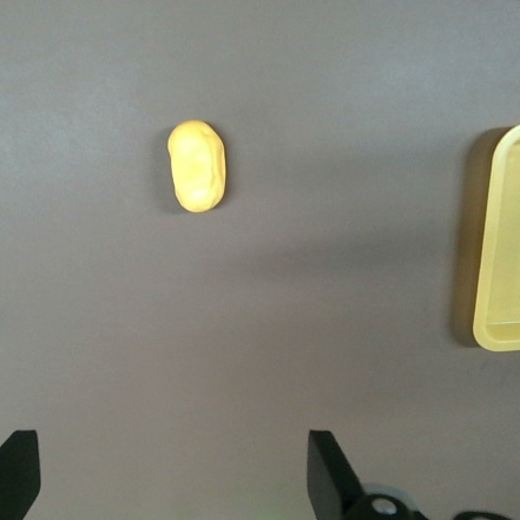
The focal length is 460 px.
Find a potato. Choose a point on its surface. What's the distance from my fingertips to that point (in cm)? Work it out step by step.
Where the fingertips would meet: at (174, 460), depth ≈ 16.4 cm
Potato: at (199, 168), depth ≈ 45.3 cm
Forward = object depth − fingertip depth = 45.3 − 16.4 = 28.9 cm
Right of the fingertips ≈ 0.7 cm
Down from the fingertips ≈ -18.1 cm
Total distance = √(forward² + right² + down²) = √(28.9² + 0.7² + (-18.1)²) = 34.1 cm
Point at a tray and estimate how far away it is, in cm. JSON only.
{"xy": [482, 331], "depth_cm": 53.9}
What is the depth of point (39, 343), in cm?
56.9
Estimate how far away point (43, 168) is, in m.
0.507
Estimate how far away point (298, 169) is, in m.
0.505
